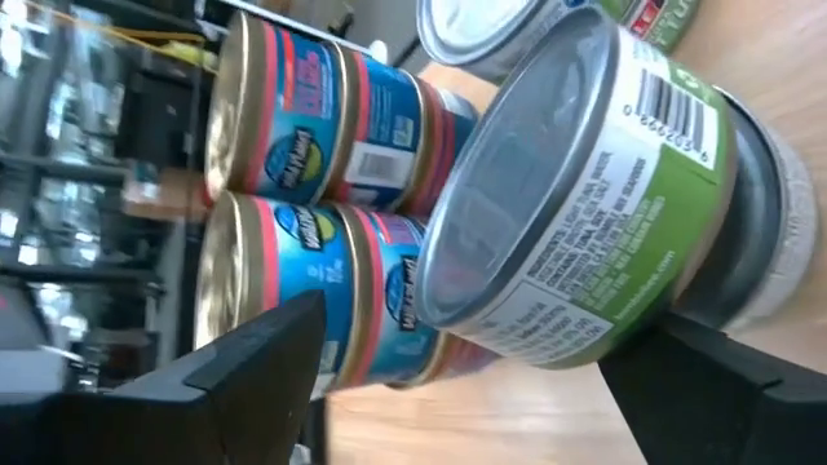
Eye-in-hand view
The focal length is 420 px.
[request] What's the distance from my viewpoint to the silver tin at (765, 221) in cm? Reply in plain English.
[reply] Approximately 9.9 centimetres.
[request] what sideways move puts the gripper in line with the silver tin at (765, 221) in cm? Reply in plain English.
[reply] My estimate is 7.1 centimetres to the right.
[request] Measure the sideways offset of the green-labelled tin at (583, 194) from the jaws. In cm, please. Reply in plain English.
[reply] About 1.6 centimetres to the right.
